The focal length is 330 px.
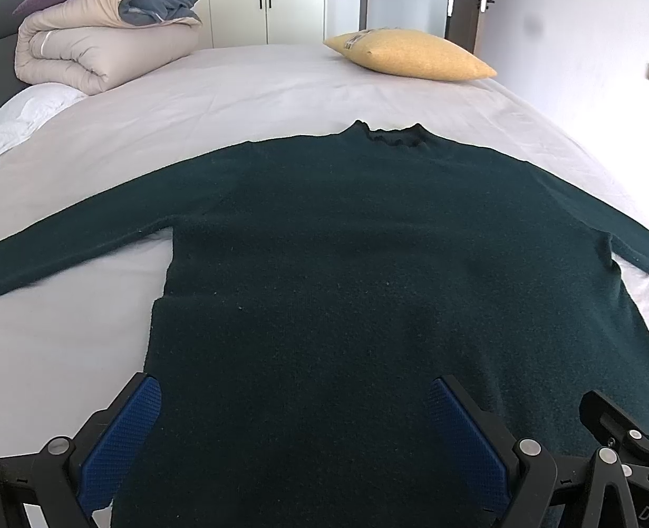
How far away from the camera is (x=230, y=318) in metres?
0.21

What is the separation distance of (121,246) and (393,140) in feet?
1.18

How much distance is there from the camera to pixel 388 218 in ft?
0.96

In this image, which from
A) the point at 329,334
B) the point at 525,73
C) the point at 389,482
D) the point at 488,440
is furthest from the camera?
the point at 525,73

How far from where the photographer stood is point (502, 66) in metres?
1.91

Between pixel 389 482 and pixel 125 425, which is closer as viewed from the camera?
pixel 125 425

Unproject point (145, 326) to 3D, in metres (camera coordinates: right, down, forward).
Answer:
(-0.132, 0.045, 0.214)

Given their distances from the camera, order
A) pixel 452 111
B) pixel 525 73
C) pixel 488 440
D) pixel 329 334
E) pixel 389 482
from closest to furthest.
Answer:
pixel 488 440, pixel 389 482, pixel 329 334, pixel 452 111, pixel 525 73

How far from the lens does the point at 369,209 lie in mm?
300

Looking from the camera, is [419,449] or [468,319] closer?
[419,449]

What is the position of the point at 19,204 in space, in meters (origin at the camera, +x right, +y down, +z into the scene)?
(-0.467, -0.106, 0.337)

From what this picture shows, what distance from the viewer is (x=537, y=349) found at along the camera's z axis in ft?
0.66

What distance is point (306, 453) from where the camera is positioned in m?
0.15

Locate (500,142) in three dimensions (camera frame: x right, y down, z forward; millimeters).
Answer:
(305, -210, 478)

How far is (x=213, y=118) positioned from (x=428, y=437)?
0.56m

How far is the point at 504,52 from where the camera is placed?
1.83 metres

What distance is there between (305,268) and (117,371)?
158 millimetres

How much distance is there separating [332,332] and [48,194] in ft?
1.52

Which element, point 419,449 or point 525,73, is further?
point 525,73

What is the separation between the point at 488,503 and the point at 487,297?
0.635 ft

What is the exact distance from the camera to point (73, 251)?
0.26 m

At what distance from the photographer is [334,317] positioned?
21.5cm

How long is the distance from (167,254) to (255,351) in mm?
135
